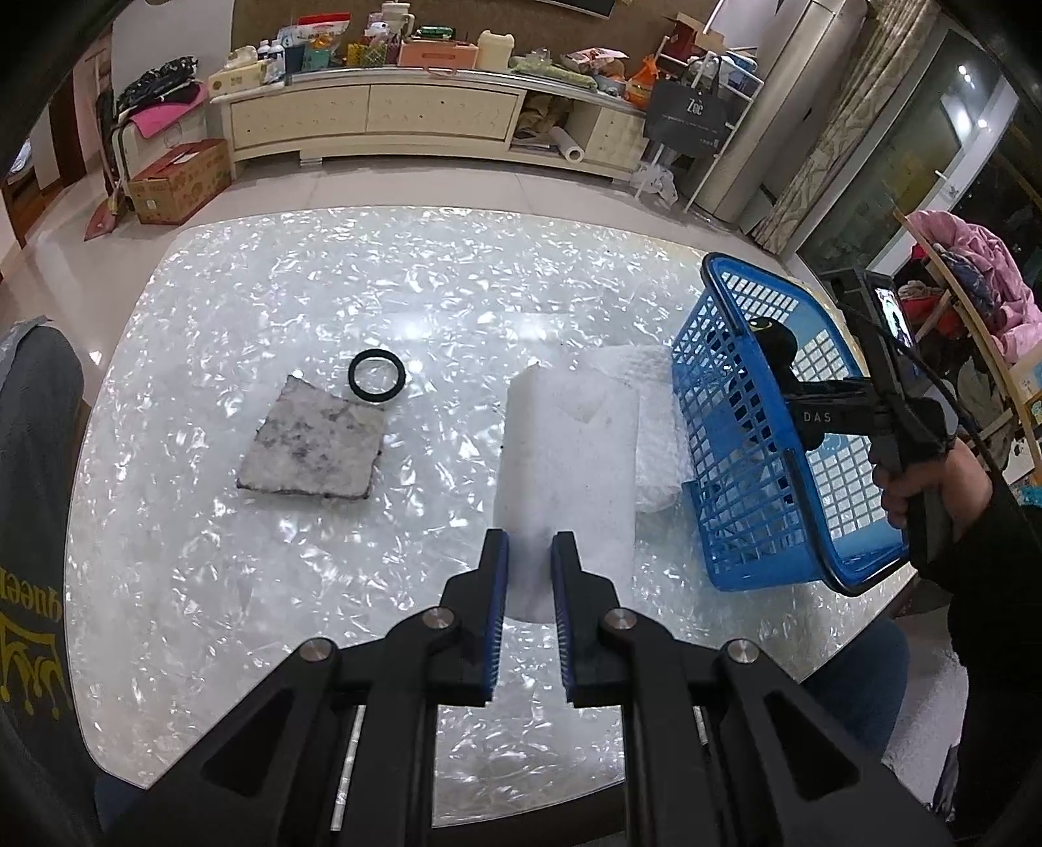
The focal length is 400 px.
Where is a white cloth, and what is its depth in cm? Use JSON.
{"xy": [570, 439], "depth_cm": 12.9}
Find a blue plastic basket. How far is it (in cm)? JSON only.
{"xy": [783, 516], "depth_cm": 20.9}
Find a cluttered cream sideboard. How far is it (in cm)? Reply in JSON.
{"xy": [421, 122], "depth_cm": 108.8}
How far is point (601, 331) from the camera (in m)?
0.381
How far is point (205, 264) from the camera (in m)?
0.299
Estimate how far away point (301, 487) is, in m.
0.230
